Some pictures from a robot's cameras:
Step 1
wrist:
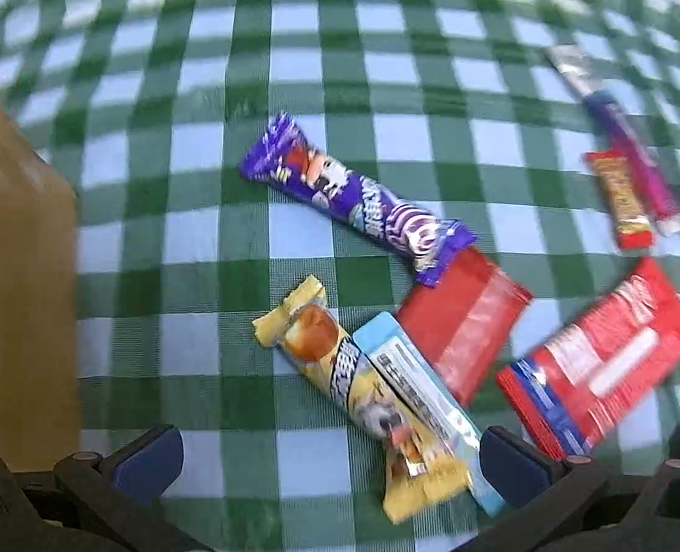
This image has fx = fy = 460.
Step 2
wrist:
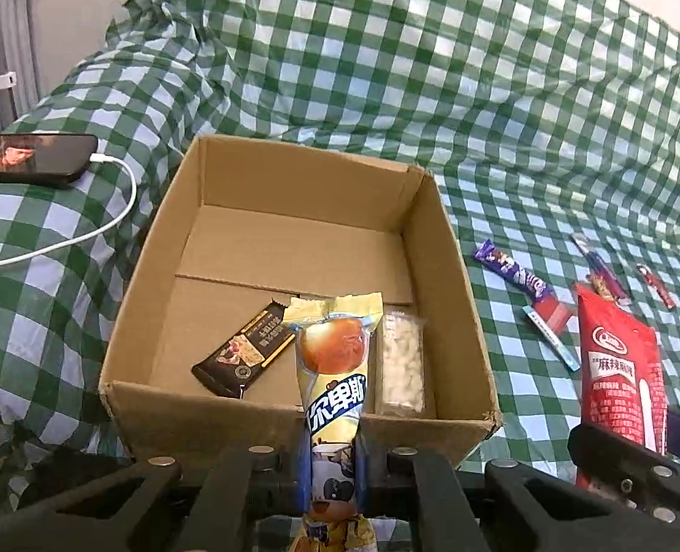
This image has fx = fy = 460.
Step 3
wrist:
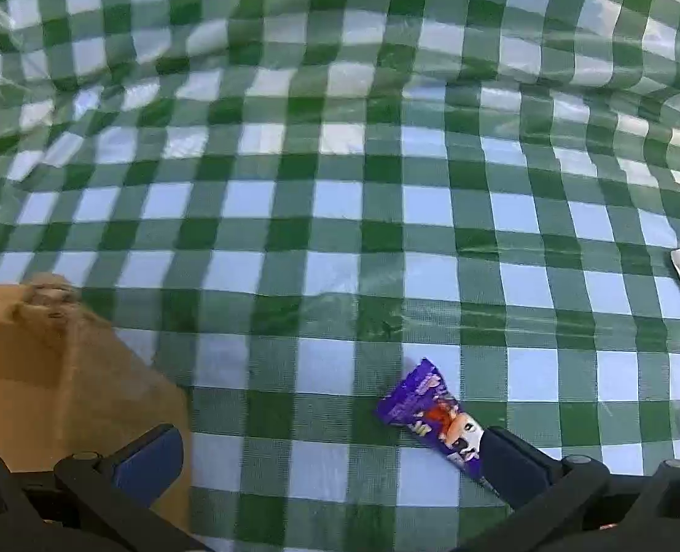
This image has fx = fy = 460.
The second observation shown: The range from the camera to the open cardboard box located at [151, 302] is 377 mm.
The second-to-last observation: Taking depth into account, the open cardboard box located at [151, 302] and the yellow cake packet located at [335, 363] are 280 mm apart.
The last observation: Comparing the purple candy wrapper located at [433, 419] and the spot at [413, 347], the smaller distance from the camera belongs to the purple candy wrapper located at [433, 419].
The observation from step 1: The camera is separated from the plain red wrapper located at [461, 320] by 215 mm.
